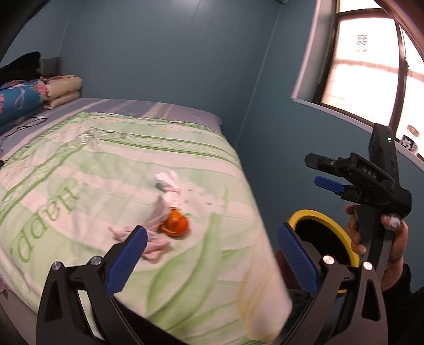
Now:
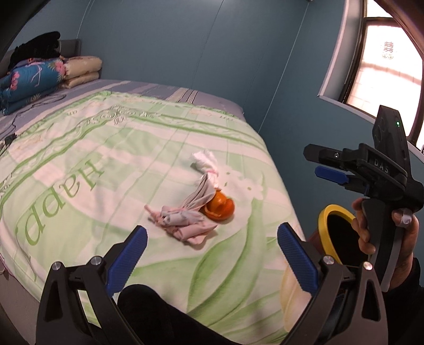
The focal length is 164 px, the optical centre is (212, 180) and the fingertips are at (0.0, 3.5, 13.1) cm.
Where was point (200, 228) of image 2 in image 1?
[154, 244]
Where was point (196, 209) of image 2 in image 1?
[153, 228]
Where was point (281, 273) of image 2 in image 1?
[237, 284]
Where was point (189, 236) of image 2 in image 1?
[145, 252]
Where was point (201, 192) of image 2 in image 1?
[158, 212]
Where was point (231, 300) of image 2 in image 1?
[185, 309]
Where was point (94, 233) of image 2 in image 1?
[72, 251]
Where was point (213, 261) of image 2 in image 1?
[168, 273]
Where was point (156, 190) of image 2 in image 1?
[122, 211]
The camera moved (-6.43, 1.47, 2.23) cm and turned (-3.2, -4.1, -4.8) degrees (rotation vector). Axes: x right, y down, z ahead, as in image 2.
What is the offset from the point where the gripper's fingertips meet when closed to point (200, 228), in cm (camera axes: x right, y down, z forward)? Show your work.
Match in image 1: (154, 244)
Lens distortion: too large to triangulate
Depth ≈ 21.7 cm
Right of the camera = (x - centre x) · depth / focal length = (200 - 212) · 21.7 / 164 = -1.6 cm
Down from the camera = (y - centre y) · depth / focal length = (228 - 180) · 21.7 / 164 = 6.4 cm
Offset = (right, down, depth) - fingertips = (-1.6, 6.4, 21.7) - (0.0, 3.5, 13.1) = (-1.6, 2.9, 8.6) cm
Would the fingertips close on that exact spot? no
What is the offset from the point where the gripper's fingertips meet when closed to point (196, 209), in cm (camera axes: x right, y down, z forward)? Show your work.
Match in image 1: (153, 228)
Lens distortion: too large to triangulate
Depth ≈ 25.5 cm
Right of the camera = (x - centre x) · depth / focal length = (196 - 212) · 25.5 / 164 = -2.5 cm
Down from the camera = (y - centre y) · depth / focal length = (209 - 180) · 25.5 / 164 = 4.5 cm
Offset = (right, down, depth) - fingertips = (-2.5, 4.5, 25.5) - (0.0, 3.5, 13.1) = (-2.5, 1.0, 12.4) cm
Would the fingertips close on that exact spot? no
